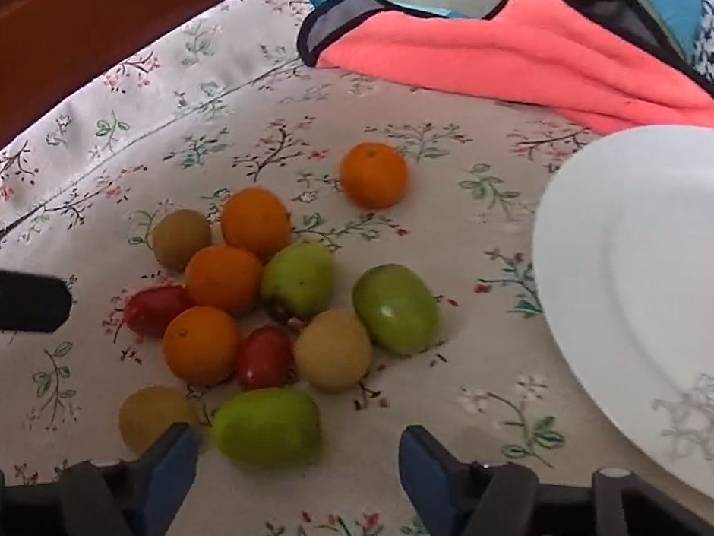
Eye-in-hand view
Relative to the white plate at <689, 338>, how far left/right, up/down and forward/back is the green fruit at <398, 308>, using the camera's directions?
[A] right by 0.11 m, up by 0.01 m, forward by 0.02 m
[B] left by 0.11 m, up by 0.01 m, forward by 0.02 m
[B] left by 0.11 m, up by 0.01 m, forward by 0.02 m
Is the green fruit at <398, 308> thinner than 0.06 m across?
[A] Yes
[B] No
[A] Yes
